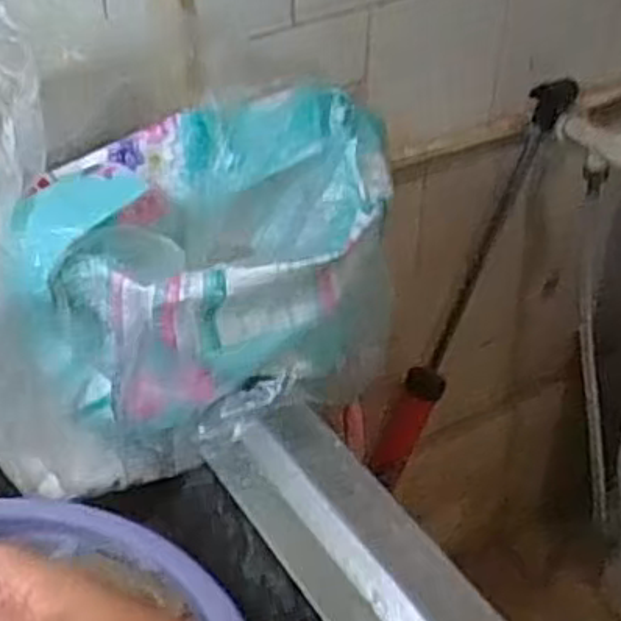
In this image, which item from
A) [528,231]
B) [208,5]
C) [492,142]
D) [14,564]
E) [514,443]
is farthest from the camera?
[514,443]

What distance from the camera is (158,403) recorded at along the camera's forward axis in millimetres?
553

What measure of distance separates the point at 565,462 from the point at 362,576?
36.11 inches

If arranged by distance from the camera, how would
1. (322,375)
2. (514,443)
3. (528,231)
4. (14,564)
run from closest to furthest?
(14,564) → (322,375) → (528,231) → (514,443)

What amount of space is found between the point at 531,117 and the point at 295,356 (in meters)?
0.459

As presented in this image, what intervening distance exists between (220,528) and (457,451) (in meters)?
0.863

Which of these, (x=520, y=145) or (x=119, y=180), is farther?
(x=520, y=145)

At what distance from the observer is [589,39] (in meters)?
0.941

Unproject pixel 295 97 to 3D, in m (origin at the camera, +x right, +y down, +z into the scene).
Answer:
(-0.009, -0.126, 0.568)

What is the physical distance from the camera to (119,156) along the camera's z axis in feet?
1.988

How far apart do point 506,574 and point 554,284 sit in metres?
0.477

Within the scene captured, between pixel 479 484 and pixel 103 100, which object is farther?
pixel 479 484

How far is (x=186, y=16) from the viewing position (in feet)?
2.158

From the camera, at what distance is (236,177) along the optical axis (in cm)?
58.0

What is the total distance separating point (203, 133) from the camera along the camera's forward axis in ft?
1.955

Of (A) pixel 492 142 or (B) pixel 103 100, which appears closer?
(B) pixel 103 100

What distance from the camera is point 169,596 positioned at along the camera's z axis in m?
0.560

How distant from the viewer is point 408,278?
3.198 feet

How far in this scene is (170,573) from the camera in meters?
0.562

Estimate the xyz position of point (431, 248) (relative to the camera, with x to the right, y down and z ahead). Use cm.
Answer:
(12.3, -6.2, 97.0)

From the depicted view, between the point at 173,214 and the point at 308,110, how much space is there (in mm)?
121

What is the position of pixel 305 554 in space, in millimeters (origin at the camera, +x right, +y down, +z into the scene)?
(-3, 131, 502)

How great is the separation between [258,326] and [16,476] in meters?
0.222
